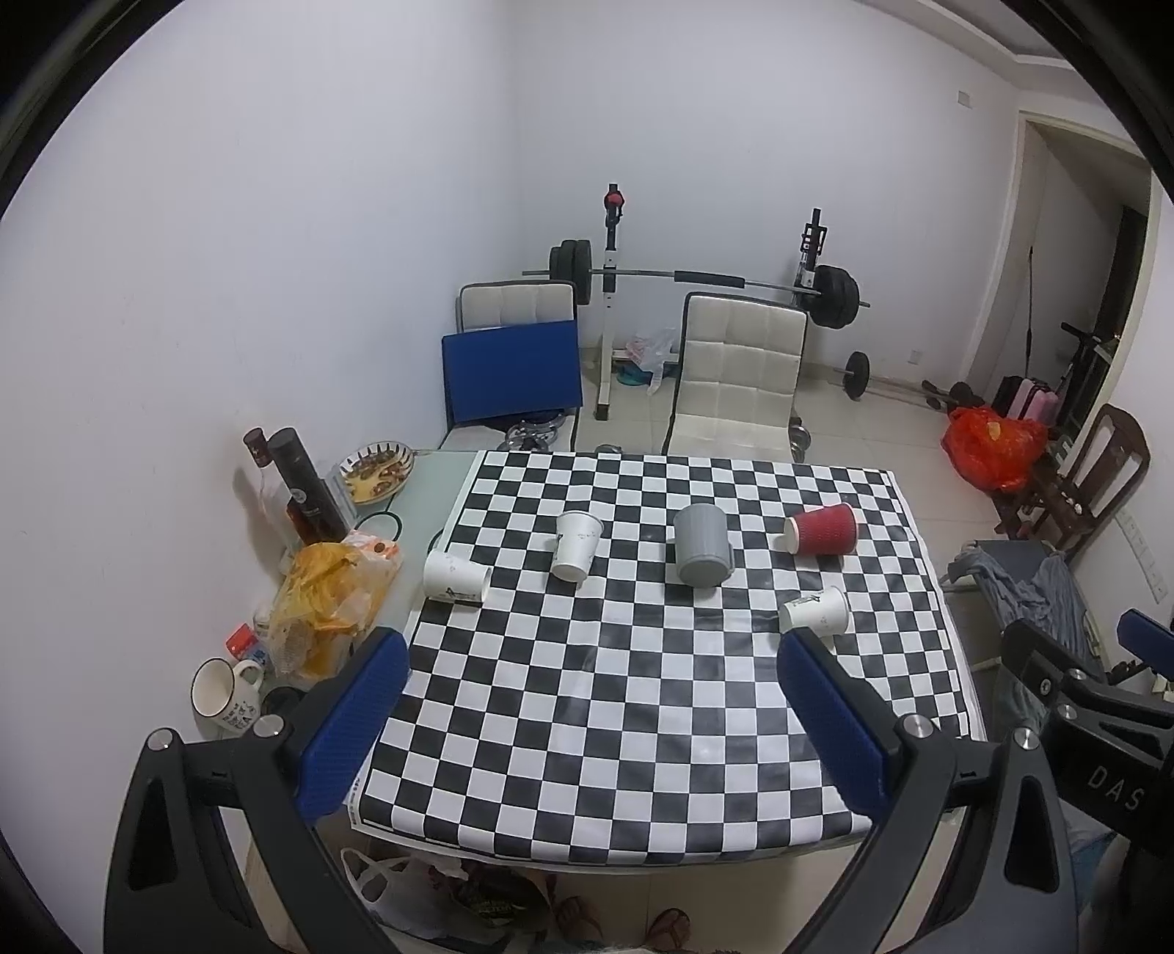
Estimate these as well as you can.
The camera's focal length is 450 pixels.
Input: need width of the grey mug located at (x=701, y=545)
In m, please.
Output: Maybe 0.084 meters.
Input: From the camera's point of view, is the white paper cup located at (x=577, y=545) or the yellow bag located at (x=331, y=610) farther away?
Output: The white paper cup is further.
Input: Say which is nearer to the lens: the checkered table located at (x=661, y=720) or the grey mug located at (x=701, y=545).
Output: That's the checkered table.
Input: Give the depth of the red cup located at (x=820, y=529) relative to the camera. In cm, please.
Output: It's 65.5 centimeters away.
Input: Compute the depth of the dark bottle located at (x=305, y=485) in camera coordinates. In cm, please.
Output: Its depth is about 57.6 centimeters.
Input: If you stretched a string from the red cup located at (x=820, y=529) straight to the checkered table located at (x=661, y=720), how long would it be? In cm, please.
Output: Roughly 38.6 centimeters.
